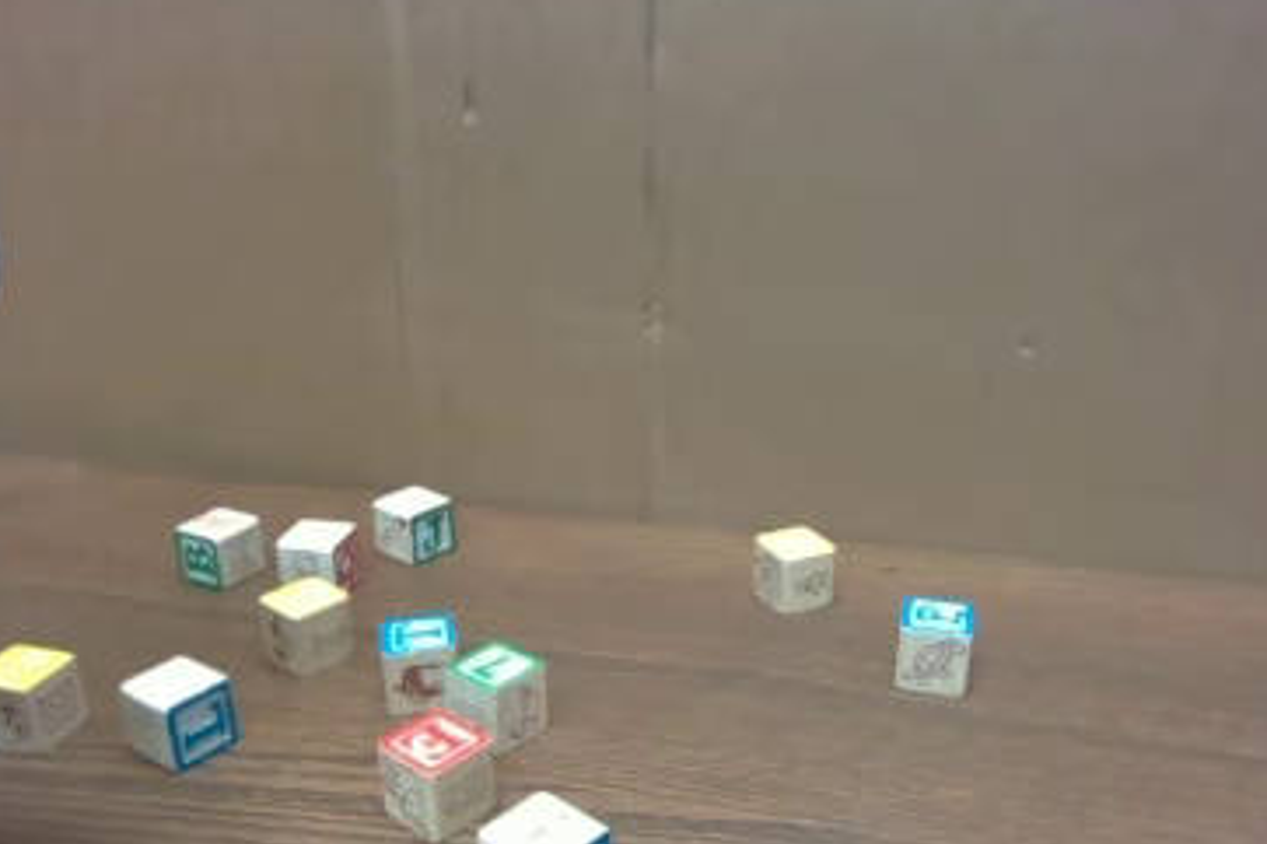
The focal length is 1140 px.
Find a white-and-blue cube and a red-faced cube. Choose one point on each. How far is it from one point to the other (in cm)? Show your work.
White-and-blue cube: pixel (936, 618), depth ≈ 47.7 cm
Red-faced cube: pixel (439, 761), depth ≈ 39.2 cm
Difference across the image ≈ 20.0 cm
Depth difference = 47.7 - 39.2 = 8.5 cm
Total distance = √(difference across the image² + depth difference²) = √(20.0² + 8.5²) = 21.7 cm
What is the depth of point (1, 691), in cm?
43.8
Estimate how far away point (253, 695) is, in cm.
48.7
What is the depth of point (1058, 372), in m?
0.564
